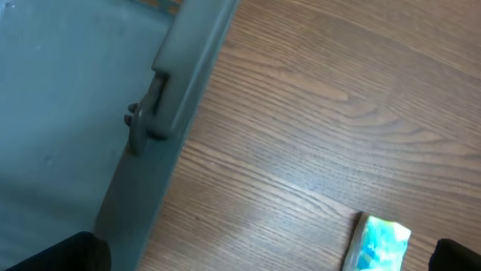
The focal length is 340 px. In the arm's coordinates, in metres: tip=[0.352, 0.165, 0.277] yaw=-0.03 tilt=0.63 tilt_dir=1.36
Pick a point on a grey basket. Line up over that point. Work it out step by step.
Grey basket: pixel (79, 26)
Spot straight below the gripper: (231, 205)
Error right in the image ≈ -0.176 m
Error up in the image ≈ 0.194 m
Image right, in the arm's axes = (cos(yaw), sin(yaw)) = (cos(-0.03), sin(-0.03)) = (1.000, -0.030)
Image up, in the arm's axes = (-sin(yaw), cos(yaw)) = (0.030, 1.000)
Move = error right × image right + error up × image up = -0.176 × (1.000, -0.030) + 0.194 × (0.030, 1.000) = (-0.170, 0.199) m
Goal = tip + move = (0.352, 0.165) + (-0.170, 0.199) = (0.182, 0.364) m
Length of the move = √((-0.170)² + 0.199²) = 0.262 m
Lined up before the move (within 0.02 m)? 0.262 ≥ 0.02, so no
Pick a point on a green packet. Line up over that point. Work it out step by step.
Green packet: pixel (377, 248)
Spot straight below the gripper: (231, 205)
Error right in the image ≈ 0.149 m
Error up in the image ≈ -0.043 m
Image right, in the arm's axes = (cos(yaw), sin(yaw)) = (cos(-0.03), sin(-0.03)) = (1.000, -0.030)
Image up, in the arm's axes = (-sin(yaw), cos(yaw)) = (0.030, 1.000)
Move = error right × image right + error up × image up = 0.149 × (1.000, -0.030) + (-0.043) × (0.030, 1.000) = (0.148, -0.047) m
Goal = tip + move = (0.352, 0.165) + (0.148, -0.047) = (0.500, 0.118) m
Length of the move = √(0.148² + (-0.047)²) = 0.155 m
Lined up before the move (within 0.02 m)? 0.155 ≥ 0.02, so no
